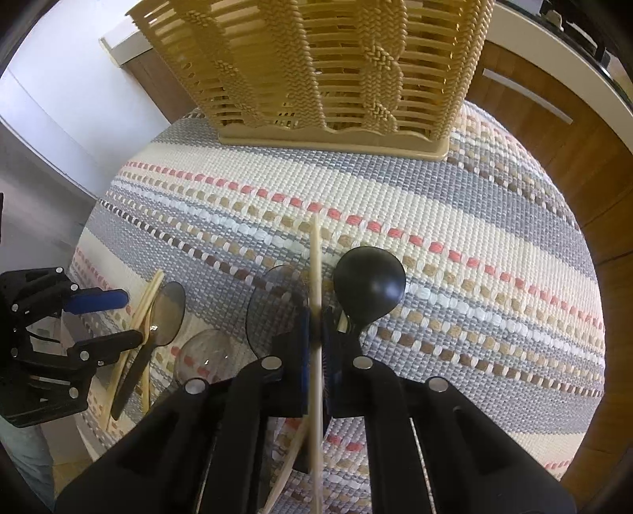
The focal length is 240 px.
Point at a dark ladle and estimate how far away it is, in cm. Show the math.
Pixel: (370, 279)
Endpoints: (342, 256), (387, 313)
Apparent span = sqrt((387 - 342)^2 + (313 - 256)^2) = 73 px
True span ≈ 4.0 cm
Distance from the camera = focal length * true span / apparent span = 240 * 4.0 / 73 = 13.2 cm
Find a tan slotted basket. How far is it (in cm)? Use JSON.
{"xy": [341, 75], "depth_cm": 9.9}
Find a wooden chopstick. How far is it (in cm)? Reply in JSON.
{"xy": [152, 288], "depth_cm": 15.6}
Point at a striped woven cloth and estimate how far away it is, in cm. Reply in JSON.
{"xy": [499, 311], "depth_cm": 11.4}
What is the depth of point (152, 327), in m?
0.15
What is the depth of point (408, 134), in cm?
13.1
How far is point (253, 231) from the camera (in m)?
0.15
